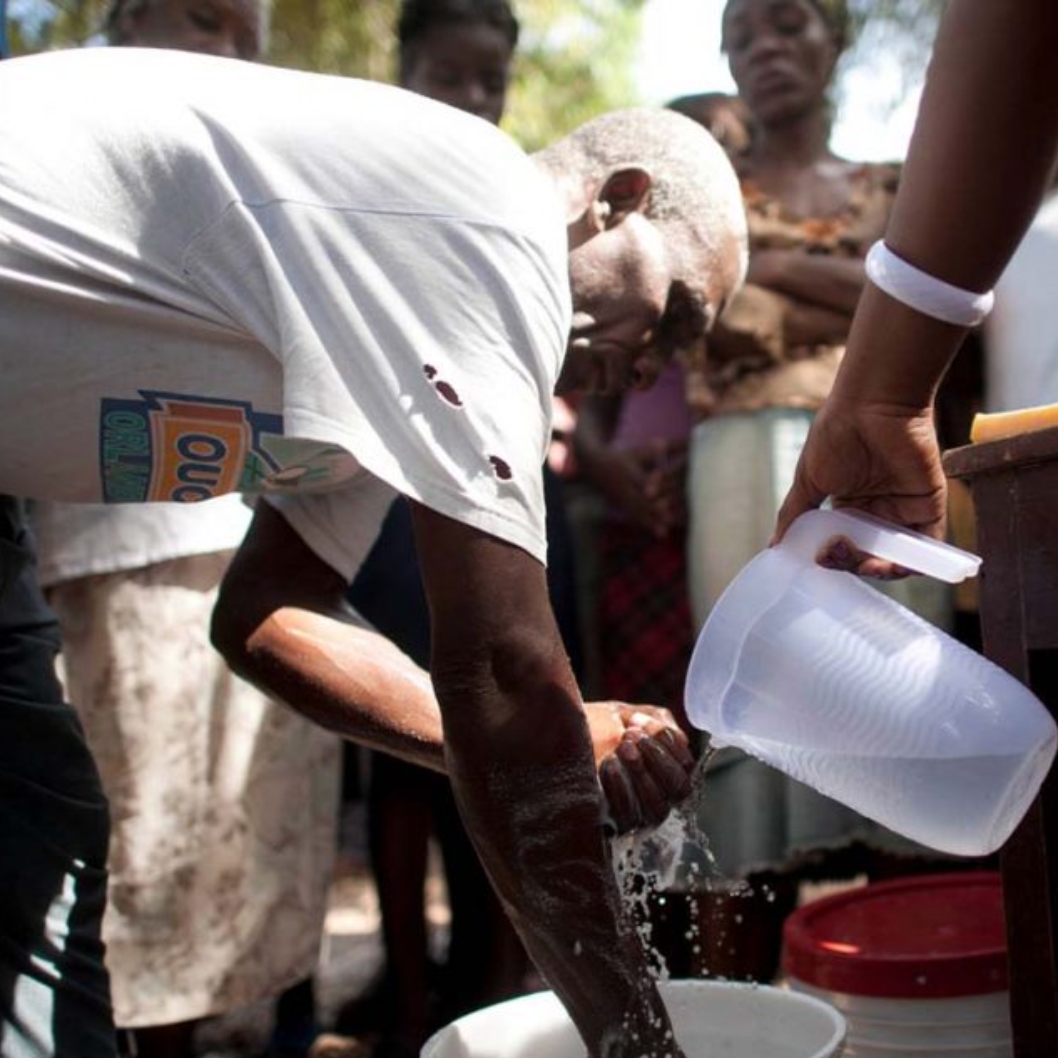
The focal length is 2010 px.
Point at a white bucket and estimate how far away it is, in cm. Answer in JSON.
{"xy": [717, 1037], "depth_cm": 160.9}
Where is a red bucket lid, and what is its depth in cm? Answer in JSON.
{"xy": [915, 936], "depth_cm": 178.6}
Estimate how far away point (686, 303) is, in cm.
182.2
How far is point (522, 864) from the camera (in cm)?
134.1
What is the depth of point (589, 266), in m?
1.716
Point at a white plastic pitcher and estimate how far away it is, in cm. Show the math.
Position in the image: (869, 689)
Edge pixels: (729, 585), (1027, 808)
Apparent size = √((1027 − 729)² + (808 − 585)²) = 372 px
Actual size ≈ 25.1 cm
Depth = focal length × actual size ÷ apparent size = 2010 × 25.1 ÷ 372 = 135.6 cm
